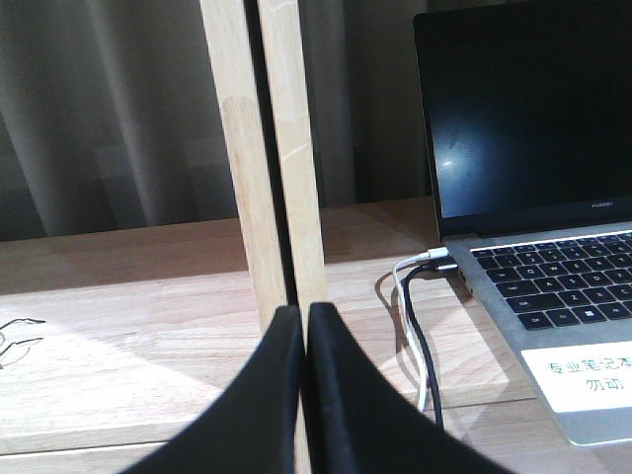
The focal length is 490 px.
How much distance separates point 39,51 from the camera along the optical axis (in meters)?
0.57

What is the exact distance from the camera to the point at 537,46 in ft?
1.50

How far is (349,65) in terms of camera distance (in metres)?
0.58

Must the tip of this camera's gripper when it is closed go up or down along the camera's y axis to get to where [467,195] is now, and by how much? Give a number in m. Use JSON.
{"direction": "up", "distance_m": 0.050}

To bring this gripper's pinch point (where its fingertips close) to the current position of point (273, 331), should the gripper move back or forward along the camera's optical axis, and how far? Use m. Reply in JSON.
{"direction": "back", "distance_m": 0.020}

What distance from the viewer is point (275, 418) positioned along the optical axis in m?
0.07

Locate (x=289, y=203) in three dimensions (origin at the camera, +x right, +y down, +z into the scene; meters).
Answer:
(-0.009, -0.006, 0.258)

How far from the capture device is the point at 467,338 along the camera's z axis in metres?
0.36

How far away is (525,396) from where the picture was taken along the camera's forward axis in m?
0.32

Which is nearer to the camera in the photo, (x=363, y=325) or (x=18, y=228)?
(x=363, y=325)

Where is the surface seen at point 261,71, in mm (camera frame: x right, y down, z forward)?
(-21, -69, 233)

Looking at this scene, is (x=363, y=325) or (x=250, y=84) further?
(x=363, y=325)

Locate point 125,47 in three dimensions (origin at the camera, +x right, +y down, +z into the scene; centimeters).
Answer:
(-20.9, -19.5, 57.0)

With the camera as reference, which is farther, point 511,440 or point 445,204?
point 445,204

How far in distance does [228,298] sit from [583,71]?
1.271ft

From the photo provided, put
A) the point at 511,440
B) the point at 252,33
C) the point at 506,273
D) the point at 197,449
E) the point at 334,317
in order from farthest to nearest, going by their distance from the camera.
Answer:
1. the point at 506,273
2. the point at 511,440
3. the point at 252,33
4. the point at 334,317
5. the point at 197,449

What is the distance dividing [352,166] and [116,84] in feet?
0.99

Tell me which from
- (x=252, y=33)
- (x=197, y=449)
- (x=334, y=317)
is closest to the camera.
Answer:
(x=197, y=449)

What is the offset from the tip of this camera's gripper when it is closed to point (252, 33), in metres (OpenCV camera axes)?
(-0.025, -0.114, 0.106)

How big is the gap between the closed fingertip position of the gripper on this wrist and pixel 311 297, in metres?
0.16

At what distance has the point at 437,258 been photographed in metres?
0.44

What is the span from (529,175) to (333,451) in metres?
0.45

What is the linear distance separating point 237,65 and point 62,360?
28.3 centimetres

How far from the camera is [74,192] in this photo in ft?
2.08

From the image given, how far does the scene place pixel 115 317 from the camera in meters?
0.42

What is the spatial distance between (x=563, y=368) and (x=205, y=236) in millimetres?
373

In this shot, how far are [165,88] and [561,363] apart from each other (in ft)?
1.64
